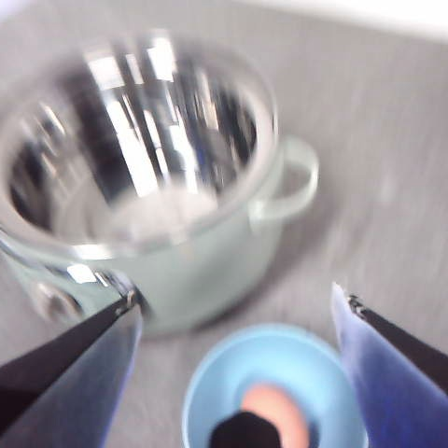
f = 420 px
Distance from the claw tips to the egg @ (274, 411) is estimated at 0.196 m.
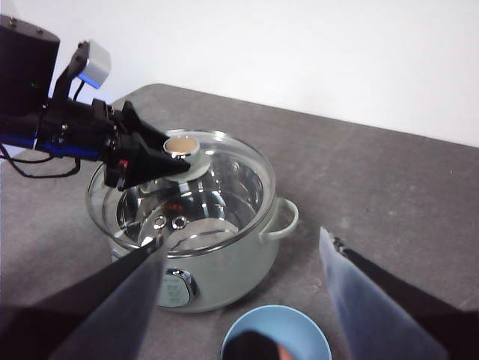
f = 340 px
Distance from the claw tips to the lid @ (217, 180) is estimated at 0.421 m.
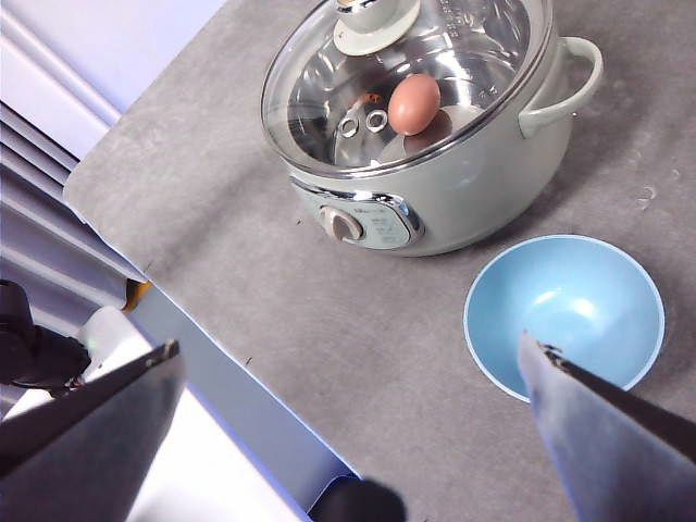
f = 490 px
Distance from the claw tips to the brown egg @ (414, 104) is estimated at 0.332 m.
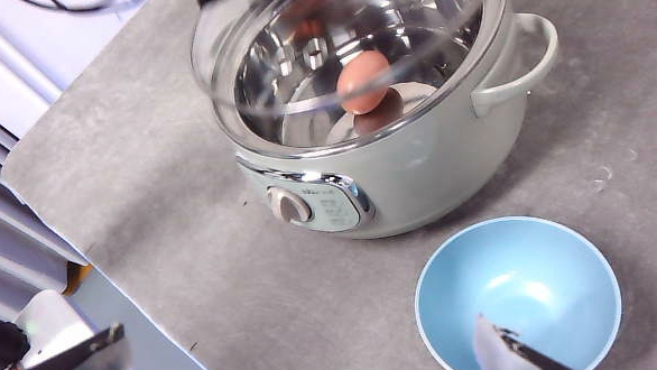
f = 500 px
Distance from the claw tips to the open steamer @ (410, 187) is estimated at 0.253 m.
